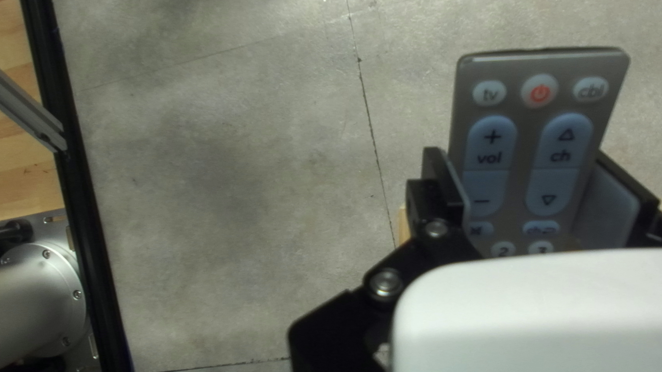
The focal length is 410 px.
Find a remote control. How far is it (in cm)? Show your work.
Position in the image: (534, 96)
Edges: (449, 142), (595, 156)
Span in pixels = sqrt((595 - 449)**2 + (156 - 142)**2) = 147 px
Physical span ~ 4.8 cm
Depth = focal length * physical span / span in pixels = 410 * 4.8 / 147 = 13.4 cm
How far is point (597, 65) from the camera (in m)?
0.118
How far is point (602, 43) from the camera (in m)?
0.323
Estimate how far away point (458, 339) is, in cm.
6.9
